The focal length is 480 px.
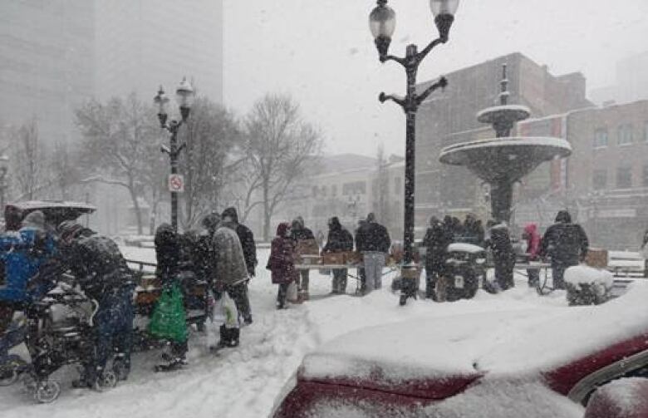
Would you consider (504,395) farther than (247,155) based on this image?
No

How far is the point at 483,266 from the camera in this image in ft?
30.6

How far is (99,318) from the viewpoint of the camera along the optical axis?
546cm

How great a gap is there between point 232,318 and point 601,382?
5.83m

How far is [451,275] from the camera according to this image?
9062mm

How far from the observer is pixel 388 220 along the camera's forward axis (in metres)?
59.9

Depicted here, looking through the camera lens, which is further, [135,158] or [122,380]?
[135,158]

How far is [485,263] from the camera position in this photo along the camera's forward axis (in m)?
10.0

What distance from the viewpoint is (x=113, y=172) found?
42281mm

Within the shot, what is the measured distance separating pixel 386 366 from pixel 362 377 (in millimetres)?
109

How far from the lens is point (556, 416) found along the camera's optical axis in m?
1.57

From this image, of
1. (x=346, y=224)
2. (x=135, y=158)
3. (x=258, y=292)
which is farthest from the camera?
(x=346, y=224)

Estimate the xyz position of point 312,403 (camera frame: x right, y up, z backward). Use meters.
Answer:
(-0.05, -0.80, -1.97)

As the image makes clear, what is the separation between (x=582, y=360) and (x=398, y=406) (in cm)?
68

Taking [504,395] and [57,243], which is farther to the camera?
[57,243]

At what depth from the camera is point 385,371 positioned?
192 centimetres

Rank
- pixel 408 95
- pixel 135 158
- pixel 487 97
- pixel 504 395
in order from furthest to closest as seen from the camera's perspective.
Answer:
pixel 487 97 → pixel 135 158 → pixel 408 95 → pixel 504 395

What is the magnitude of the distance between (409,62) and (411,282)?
372cm

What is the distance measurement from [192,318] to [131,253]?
1940 centimetres

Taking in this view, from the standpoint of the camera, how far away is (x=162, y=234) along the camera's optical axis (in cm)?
648

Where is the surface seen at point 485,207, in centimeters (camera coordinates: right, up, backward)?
(1635, 17, -4828)

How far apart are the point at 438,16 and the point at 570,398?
23.7 ft

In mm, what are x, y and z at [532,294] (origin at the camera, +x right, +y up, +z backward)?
(4427, -1813, -10109)
